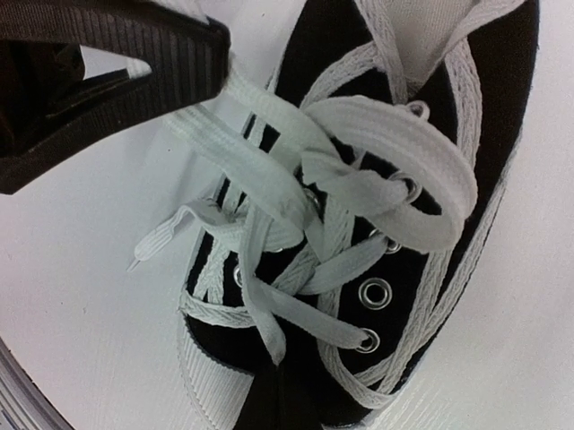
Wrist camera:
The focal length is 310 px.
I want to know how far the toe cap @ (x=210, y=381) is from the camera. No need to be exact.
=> around 10 cm
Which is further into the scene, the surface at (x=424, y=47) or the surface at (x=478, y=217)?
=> the surface at (x=424, y=47)
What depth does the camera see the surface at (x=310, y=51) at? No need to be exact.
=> around 7 cm
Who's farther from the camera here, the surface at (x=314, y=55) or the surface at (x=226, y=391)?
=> the surface at (x=226, y=391)
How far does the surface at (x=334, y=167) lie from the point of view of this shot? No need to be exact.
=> around 6 cm
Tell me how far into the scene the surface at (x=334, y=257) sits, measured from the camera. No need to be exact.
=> around 7 cm
